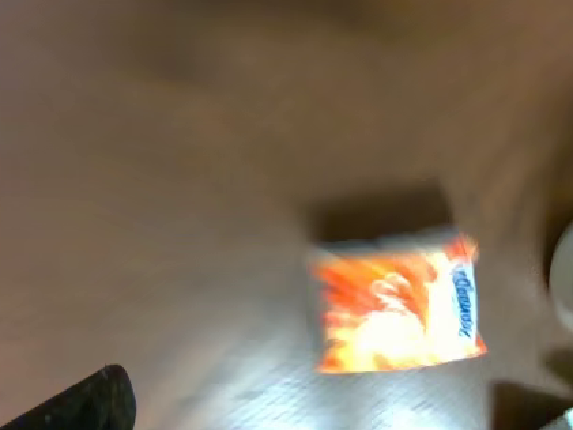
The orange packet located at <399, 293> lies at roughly 7.0 inches from the camera.
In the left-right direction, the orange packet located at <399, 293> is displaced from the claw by 0.8 inches to the right.
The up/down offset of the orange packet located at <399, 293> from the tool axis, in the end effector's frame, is 0.9 inches down.
